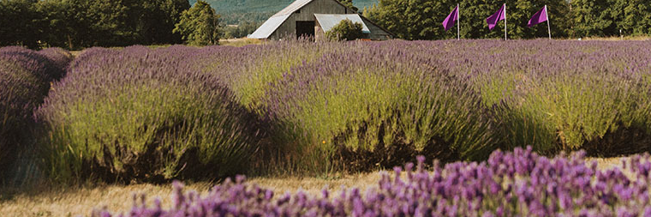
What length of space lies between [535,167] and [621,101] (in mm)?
3045

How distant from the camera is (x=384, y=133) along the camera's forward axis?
4.47m

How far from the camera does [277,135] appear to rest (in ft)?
16.2

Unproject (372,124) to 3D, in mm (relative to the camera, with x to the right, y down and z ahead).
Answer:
(322, 108, 4440)

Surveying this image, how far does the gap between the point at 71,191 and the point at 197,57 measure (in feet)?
33.1

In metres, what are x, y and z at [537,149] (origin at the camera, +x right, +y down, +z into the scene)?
(1.59, 0.31, 4.83)

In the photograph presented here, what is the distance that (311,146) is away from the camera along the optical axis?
468 cm

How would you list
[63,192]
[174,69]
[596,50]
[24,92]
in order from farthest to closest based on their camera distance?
[596,50] > [24,92] > [174,69] > [63,192]

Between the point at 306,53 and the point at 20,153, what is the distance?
361cm

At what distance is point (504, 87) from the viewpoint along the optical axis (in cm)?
572

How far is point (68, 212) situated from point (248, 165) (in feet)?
4.26

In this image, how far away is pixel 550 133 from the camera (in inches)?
191

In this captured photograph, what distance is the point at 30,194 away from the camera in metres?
4.15

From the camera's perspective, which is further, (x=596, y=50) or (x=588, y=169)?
(x=596, y=50)

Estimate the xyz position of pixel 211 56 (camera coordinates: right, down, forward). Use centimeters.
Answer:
(-243, -113, 1424)

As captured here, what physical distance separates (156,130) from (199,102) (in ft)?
1.11

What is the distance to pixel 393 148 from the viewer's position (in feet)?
14.6

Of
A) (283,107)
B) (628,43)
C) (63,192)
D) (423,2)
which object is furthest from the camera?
(423,2)

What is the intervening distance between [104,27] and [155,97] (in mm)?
57039

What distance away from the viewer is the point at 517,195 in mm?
2090

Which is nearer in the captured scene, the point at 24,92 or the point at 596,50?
the point at 24,92

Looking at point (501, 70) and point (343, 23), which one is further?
point (343, 23)

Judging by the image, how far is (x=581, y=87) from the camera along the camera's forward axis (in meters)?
4.90
